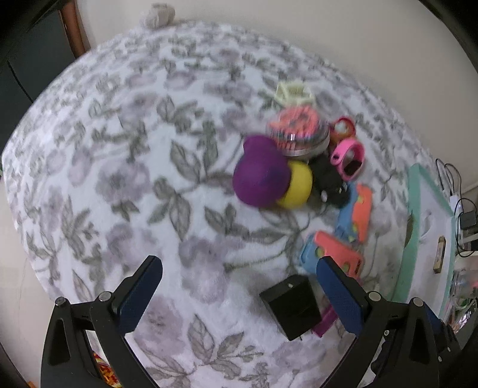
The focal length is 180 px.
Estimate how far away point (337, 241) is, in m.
0.163
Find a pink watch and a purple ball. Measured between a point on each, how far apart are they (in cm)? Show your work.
Pink watch: at (347, 164), depth ≈ 20.9 cm
Purple ball: at (261, 178), depth ≈ 13.7 cm
Gap across the image ≈ 13.2 cm
Depth gap = 20.9 − 13.7 = 7.2 cm
Total distance = √(gap across the image² + depth gap²) = √(13.2² + 7.2²) = 15.0 cm
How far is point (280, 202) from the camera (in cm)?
16.2
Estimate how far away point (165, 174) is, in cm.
18.4
